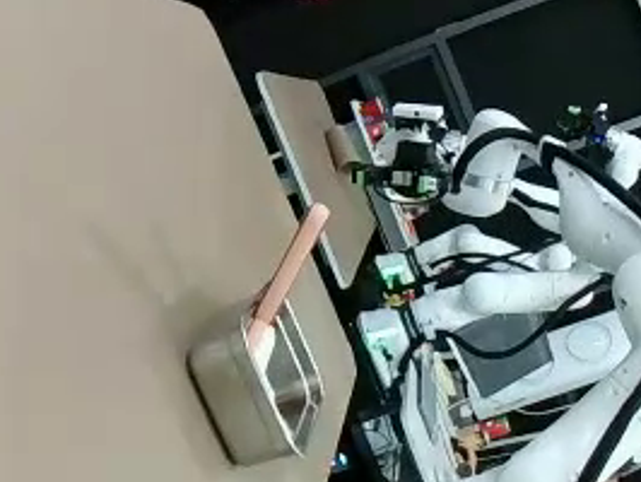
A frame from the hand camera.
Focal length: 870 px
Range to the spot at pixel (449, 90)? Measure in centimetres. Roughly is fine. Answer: 445 centimetres
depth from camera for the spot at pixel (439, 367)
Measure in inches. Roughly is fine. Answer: 122 inches
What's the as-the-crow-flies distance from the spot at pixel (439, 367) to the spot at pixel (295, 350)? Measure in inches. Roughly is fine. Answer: 93 inches
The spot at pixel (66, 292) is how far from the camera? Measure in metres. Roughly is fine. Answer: 0.53 metres
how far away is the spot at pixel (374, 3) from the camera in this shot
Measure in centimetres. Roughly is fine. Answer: 444 centimetres
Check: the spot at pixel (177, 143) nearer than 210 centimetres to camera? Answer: yep
